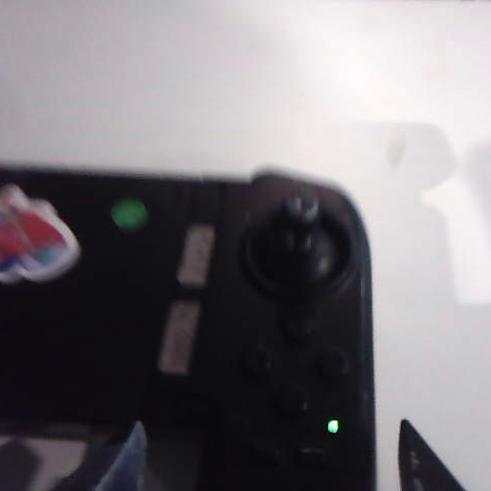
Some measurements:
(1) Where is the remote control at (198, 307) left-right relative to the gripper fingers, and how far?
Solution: 2.3 centimeters left, approximately.
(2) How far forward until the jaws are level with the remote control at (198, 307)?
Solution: 3.6 centimeters ahead.
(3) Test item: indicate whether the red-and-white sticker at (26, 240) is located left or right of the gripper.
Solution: Left.
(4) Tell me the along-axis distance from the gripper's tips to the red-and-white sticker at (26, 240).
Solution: Around 5.4 centimeters to go.
